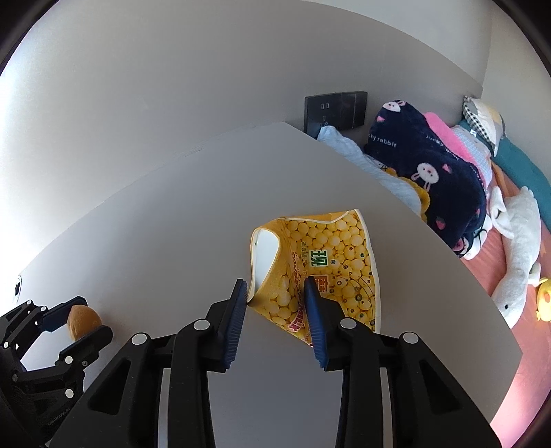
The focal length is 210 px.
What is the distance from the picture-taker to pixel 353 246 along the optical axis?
134mm

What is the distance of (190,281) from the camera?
6.24 inches

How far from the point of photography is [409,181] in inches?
12.00

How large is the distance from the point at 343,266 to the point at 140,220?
211 millimetres

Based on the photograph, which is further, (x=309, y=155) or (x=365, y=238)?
(x=309, y=155)

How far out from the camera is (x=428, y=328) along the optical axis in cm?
12.2

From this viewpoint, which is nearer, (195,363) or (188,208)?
(195,363)

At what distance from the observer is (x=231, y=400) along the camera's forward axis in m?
0.104

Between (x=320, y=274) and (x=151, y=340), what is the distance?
0.331 ft

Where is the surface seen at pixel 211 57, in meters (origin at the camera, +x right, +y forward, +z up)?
(-0.079, 0.184, 0.213)

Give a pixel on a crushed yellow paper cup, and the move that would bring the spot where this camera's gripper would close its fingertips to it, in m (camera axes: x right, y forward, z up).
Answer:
(320,261), offset (0.027, 0.003, 0.017)

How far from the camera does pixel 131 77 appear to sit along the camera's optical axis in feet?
0.481

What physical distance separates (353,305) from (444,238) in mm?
294

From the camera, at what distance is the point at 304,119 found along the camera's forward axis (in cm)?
33.6

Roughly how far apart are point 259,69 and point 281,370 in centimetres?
33.7

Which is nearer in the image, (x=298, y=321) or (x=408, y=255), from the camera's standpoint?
(x=298, y=321)

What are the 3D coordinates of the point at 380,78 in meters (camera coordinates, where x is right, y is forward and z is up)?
(0.236, 0.339, 0.346)

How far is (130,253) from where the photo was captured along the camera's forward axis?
0.176m
